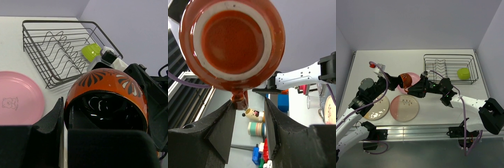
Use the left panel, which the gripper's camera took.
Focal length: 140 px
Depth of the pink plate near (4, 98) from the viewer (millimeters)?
389 millimeters
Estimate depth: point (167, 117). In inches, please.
7.4 inches
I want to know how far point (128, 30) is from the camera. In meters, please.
0.741 meters
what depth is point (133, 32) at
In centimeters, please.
73.3 centimeters
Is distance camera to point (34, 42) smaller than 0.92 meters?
yes
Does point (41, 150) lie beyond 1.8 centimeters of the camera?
yes
